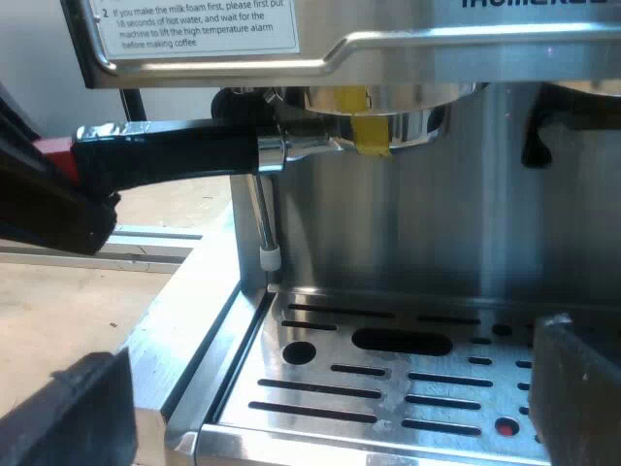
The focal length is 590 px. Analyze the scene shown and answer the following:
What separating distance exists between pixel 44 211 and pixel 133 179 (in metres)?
0.04

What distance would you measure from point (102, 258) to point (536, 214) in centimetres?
37.2

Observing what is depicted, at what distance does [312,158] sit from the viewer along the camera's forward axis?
336 mm

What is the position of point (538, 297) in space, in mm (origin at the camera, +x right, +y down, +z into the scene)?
(128, 31, 349)

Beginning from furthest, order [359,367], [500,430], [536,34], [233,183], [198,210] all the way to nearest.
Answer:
[198,210]
[233,183]
[359,367]
[500,430]
[536,34]

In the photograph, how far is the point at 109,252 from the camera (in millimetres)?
522

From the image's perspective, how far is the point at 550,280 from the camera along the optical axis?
341mm

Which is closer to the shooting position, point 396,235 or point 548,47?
point 548,47

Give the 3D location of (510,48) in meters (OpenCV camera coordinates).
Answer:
(0.057, -0.058, 0.177)

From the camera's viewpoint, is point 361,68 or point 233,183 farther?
point 233,183

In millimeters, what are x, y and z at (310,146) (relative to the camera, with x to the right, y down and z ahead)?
(-4, -44, 266)

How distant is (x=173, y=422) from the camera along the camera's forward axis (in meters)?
0.31

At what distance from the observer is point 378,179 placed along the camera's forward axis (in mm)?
333

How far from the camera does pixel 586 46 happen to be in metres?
0.17

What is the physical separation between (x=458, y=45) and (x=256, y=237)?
0.713 ft

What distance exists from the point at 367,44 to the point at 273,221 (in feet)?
0.61

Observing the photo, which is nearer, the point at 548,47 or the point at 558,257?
the point at 548,47

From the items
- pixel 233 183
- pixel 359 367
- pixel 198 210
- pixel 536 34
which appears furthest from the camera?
pixel 198 210

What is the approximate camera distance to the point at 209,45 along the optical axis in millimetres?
198

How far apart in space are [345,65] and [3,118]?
0.467 ft

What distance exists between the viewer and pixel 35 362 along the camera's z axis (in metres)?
0.43

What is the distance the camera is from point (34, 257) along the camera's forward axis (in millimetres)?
545

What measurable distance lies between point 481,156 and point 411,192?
42 millimetres
